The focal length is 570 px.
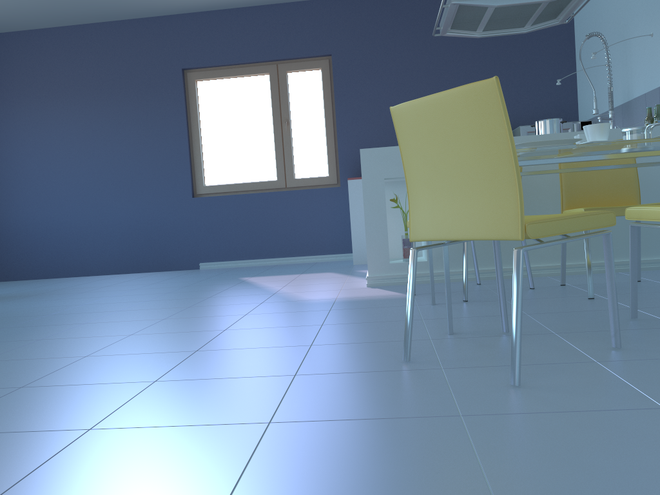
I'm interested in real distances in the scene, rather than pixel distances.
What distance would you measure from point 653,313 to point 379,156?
172cm

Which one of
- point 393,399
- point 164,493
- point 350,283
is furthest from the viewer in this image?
point 350,283

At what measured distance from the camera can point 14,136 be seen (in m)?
5.78

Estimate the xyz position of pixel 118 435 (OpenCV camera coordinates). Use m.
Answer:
(-0.43, 0.38, 1.17)

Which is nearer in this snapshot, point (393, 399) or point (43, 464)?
point (43, 464)

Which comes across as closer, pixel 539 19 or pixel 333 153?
pixel 539 19

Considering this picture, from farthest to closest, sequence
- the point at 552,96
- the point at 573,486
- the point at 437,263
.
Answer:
the point at 552,96 > the point at 437,263 > the point at 573,486

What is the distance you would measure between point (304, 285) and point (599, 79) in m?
3.11

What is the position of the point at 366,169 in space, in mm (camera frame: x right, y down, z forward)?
(210, -449, 3301)

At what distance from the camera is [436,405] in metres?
1.22

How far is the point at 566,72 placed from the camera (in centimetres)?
527

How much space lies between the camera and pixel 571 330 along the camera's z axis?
1.83 m

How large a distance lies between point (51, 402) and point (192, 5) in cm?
479

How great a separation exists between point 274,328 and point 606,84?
3.78 metres

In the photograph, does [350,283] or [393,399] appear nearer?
[393,399]

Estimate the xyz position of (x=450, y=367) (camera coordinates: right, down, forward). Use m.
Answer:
(0.32, 0.31, 1.50)

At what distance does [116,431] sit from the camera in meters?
1.19

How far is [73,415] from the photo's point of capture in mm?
1318

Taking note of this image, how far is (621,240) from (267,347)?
2280mm

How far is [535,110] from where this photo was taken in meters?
5.31

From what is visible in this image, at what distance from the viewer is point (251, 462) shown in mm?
988

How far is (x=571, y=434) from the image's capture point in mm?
1014

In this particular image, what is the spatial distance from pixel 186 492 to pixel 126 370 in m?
0.91
